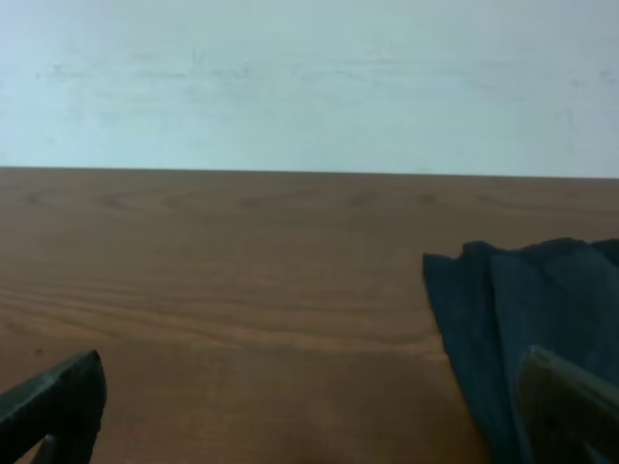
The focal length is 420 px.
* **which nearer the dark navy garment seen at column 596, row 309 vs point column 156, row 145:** The dark navy garment seen at column 596, row 309.
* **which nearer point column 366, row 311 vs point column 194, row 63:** Point column 366, row 311.
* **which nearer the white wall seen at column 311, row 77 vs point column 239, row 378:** Point column 239, row 378.
